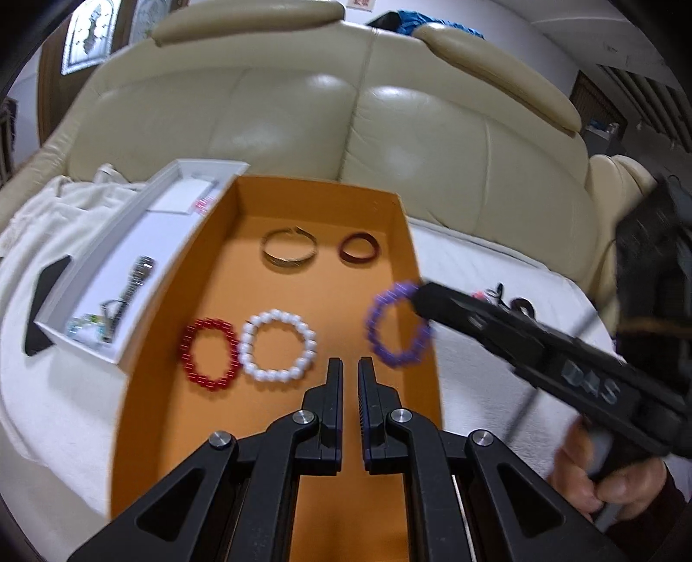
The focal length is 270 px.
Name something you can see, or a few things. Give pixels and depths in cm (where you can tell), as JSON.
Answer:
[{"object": "white tray", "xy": [108, 277]}, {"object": "gold bangle", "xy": [289, 248]}, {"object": "dark phone", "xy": [46, 302]}, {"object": "white pearl bracelet", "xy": [279, 344]}, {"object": "red bead bracelet", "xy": [210, 354]}, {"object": "orange box", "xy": [402, 242], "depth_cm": 26.8}]

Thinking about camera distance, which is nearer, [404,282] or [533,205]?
[404,282]

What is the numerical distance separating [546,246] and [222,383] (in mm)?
606

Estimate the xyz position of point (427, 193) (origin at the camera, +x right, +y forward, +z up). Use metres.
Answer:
(0.137, 0.407, 0.172)

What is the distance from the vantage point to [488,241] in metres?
0.432

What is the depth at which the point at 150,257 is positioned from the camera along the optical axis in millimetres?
244

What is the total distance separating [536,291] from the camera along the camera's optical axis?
371 mm

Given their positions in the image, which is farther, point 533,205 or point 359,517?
point 533,205

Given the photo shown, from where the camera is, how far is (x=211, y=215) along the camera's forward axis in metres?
0.230

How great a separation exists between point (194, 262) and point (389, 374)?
7.79 inches

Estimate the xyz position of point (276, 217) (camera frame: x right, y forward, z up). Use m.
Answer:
(-0.088, 0.320, 0.100)

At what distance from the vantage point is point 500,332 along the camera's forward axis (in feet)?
0.287

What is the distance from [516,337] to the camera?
7.7 centimetres

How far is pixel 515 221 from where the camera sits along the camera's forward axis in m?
0.414

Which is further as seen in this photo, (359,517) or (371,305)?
(371,305)

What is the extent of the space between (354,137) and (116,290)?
429 millimetres

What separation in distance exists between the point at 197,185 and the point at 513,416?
0.517 meters

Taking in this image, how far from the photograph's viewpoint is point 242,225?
0.992 feet
